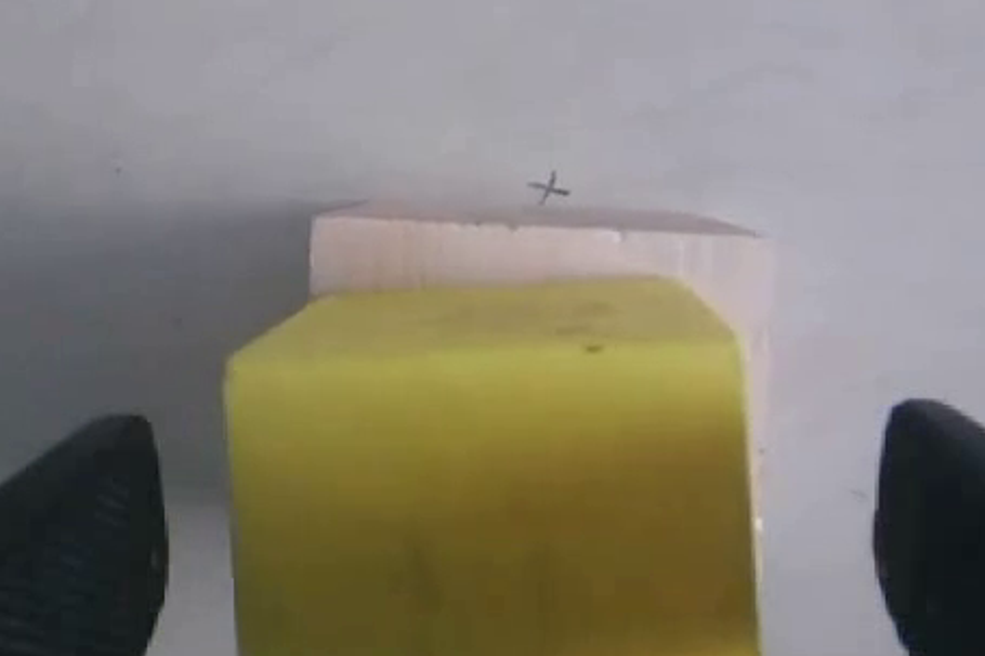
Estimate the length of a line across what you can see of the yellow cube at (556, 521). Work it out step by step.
Actual span ≈ 5.6 cm
Opposite edges: (237, 538), (750, 512)
Span in pixels = √((750 − 237)² + (538 − 512)²) = 514 px
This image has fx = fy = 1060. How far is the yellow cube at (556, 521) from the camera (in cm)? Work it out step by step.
Distance = focal length × actual span / span in pixels = 1060 × 5.6 / 514 = 11.5 cm
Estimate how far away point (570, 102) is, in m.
0.258
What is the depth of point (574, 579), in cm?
11.7
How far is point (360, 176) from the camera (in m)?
0.259
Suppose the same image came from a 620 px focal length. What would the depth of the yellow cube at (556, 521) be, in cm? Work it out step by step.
Distance = focal length × actual span / span in pixels = 620 × 5.6 / 514 = 6.8 cm
